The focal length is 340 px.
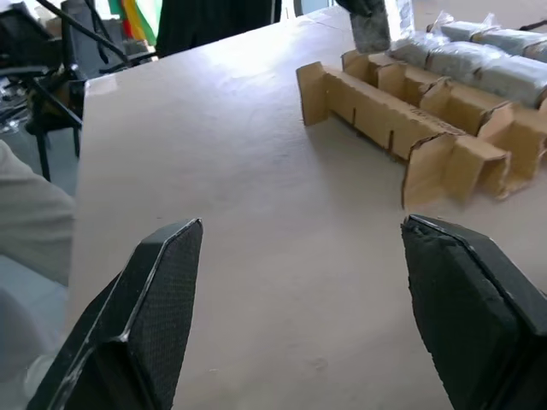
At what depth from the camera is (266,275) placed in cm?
18.3

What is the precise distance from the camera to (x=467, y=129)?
0.217 meters

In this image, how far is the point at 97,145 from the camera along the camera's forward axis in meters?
0.351

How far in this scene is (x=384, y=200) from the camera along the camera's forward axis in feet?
0.708

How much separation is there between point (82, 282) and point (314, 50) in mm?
394

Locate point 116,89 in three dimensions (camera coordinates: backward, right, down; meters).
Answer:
(-0.487, -0.223, -0.164)

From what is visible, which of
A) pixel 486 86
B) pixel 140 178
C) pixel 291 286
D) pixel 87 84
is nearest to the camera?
pixel 291 286

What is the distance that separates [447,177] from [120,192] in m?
0.237

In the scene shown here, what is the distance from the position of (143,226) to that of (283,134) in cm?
14.3

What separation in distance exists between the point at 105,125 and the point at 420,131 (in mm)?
339

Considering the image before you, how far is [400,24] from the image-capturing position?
0.810 feet

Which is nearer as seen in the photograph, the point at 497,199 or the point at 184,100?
the point at 497,199

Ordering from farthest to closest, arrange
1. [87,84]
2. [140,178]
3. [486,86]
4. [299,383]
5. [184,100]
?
[87,84] → [184,100] → [140,178] → [486,86] → [299,383]

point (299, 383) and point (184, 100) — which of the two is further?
point (184, 100)

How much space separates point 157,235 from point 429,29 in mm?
312

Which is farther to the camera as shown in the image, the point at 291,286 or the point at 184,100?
the point at 184,100

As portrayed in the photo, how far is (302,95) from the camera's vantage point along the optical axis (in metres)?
0.284

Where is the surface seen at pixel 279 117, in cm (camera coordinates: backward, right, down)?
(-32.8, 0.9, -8.2)

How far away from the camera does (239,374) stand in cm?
14.3

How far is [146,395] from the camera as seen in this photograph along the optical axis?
0.062 m

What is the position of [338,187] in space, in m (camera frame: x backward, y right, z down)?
(-0.233, 0.047, -0.010)

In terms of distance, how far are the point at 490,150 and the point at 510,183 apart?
0.035m

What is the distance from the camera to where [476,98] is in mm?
220
